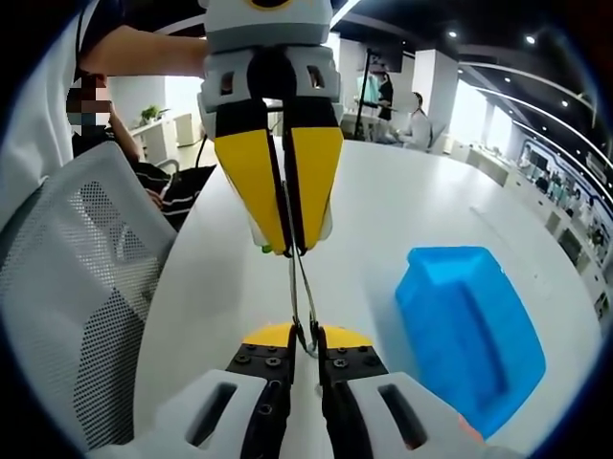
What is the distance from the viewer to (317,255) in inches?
8.50

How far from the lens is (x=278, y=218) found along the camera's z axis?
0.224 ft

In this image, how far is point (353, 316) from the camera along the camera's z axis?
0.160 m

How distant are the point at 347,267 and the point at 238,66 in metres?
0.197

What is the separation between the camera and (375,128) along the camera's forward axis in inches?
82.35

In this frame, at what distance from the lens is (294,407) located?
0.099 m

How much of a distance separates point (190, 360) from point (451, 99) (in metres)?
4.848

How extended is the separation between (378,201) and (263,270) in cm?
22.6

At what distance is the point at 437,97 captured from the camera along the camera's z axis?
262.6 cm

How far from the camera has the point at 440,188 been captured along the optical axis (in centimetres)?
41.4

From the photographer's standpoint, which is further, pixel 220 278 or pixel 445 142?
pixel 445 142

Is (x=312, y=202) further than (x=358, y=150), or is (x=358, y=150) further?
(x=358, y=150)

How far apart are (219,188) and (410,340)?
347 mm

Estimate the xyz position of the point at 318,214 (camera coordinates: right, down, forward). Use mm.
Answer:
(3, -7, 72)

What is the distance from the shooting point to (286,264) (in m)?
0.203

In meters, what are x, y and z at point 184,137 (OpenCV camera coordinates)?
(-2.358, -1.841, 3.002)

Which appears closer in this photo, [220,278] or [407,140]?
[220,278]
